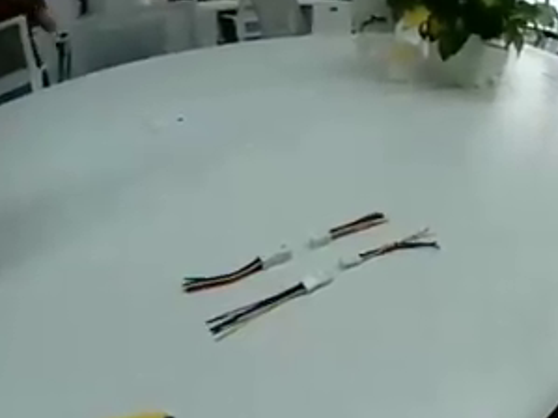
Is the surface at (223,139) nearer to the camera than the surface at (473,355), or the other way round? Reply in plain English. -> The surface at (473,355) is nearer the lens.
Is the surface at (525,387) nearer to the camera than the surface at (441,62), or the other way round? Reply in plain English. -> The surface at (525,387) is nearer the lens.
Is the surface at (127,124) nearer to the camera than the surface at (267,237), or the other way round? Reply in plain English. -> The surface at (267,237) is nearer the lens.
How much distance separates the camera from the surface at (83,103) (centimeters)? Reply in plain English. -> About 78.3 centimeters.
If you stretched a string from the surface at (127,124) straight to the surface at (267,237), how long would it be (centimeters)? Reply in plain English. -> Just about 41.4 centimeters.
